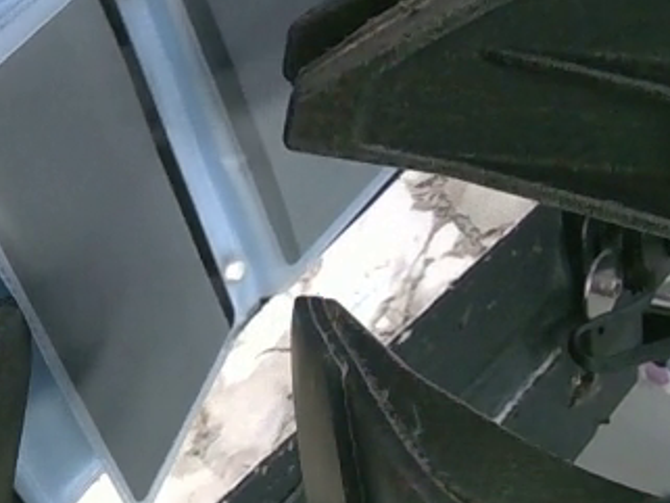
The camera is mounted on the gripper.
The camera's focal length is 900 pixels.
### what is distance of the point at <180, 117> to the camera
179mm

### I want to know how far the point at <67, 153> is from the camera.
155mm

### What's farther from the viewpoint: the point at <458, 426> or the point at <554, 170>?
The point at <554, 170>

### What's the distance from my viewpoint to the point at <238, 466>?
232mm

